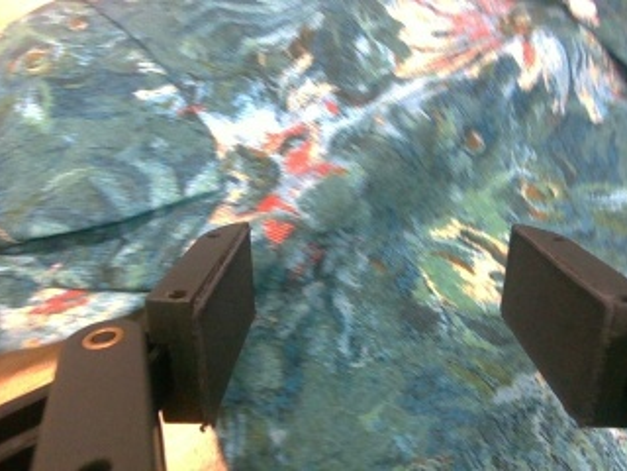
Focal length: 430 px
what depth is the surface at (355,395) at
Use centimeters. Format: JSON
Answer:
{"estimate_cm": 8.8}
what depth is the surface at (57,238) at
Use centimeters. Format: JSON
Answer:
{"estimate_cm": 10.5}
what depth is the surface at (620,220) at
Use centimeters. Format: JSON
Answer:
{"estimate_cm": 11.0}
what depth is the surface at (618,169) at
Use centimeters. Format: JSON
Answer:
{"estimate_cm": 11.9}
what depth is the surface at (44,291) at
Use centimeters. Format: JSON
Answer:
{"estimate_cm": 10.0}
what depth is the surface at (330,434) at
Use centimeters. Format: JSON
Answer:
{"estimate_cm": 8.4}
